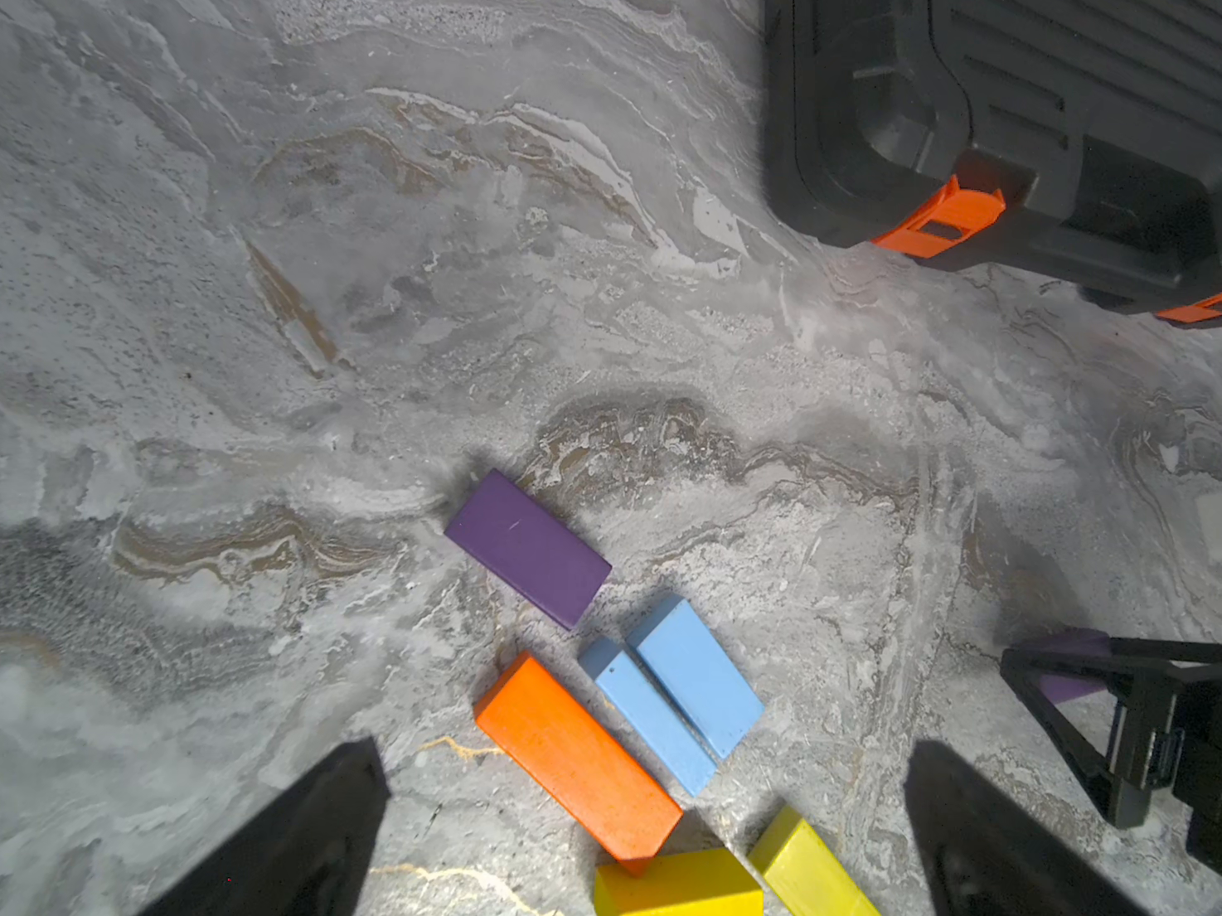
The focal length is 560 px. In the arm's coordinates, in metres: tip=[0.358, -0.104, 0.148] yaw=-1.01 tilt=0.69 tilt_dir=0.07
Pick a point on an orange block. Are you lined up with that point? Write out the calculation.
Orange block: pixel (531, 714)
Spot straight below the gripper: (520, 642)
Error right in the image ≈ 0.002 m
Error up in the image ≈ -0.023 m
Image right, in the arm's axes = (cos(yaw), sin(yaw)) = (cos(-1.01), sin(-1.01)) = (0.532, -0.847)
Image up, in the arm's axes = (-sin(yaw), cos(yaw)) = (0.847, 0.532)
Move = error right · image right + error up · image up = 0.002 · (0.532, -0.847) + (-0.023) · (0.847, 0.532) = (-0.018, -0.014) m
Goal = tip + move = (0.358, -0.104) + (-0.018, -0.014) = (0.340, -0.118) m
Distance to move = √((-0.018)² + (-0.014)²) = 0.023 m
Lined up (within 0.02 m)? 0.023 ≥ 0.02, so no
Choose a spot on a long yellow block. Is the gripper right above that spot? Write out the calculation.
Long yellow block: pixel (791, 855)
Spot straight below the gripper: (520, 642)
Error right in the image ≈ 0.115 m
Error up in the image ≈ -0.089 m
Image right, in the arm's axes = (cos(yaw), sin(yaw)) = (cos(-1.01), sin(-1.01)) = (0.532, -0.847)
Image up, in the arm's axes = (-sin(yaw), cos(yaw)) = (0.847, 0.532)
Move = error right · image right + error up · image up = 0.115 · (0.532, -0.847) + (-0.089) · (0.847, 0.532) = (-0.014, -0.145) m
Goal = tip + move = (0.358, -0.104) + (-0.014, -0.145) = (0.344, -0.249) m
Distance to move = √((-0.014)² + (-0.145)²) = 0.146 m
Lined up (within 0.02 m)? 0.146 ≥ 0.02, so no
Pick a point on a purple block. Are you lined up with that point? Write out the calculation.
Purple block: pixel (515, 538)
Spot straight below the gripper: (520, 642)
Error right in the image ≈ -0.006 m
Error up in the image ≈ 0.038 m
Image right, in the arm's axes = (cos(yaw), sin(yaw)) = (cos(-1.01), sin(-1.01)) = (0.532, -0.847)
Image up, in the arm's axes = (-sin(yaw), cos(yaw)) = (0.847, 0.532)
Move = error right · image right + error up · image up = -0.006 · (0.532, -0.847) + 0.038 · (0.847, 0.532) = (0.029, 0.025) m
Goal = tip + move = (0.358, -0.104) + (0.029, 0.025) = (0.387, -0.079) m
Distance to move = √(0.029² + 0.025²) = 0.038 m
Lined up (within 0.02 m)? 0.038 ≥ 0.02, so no
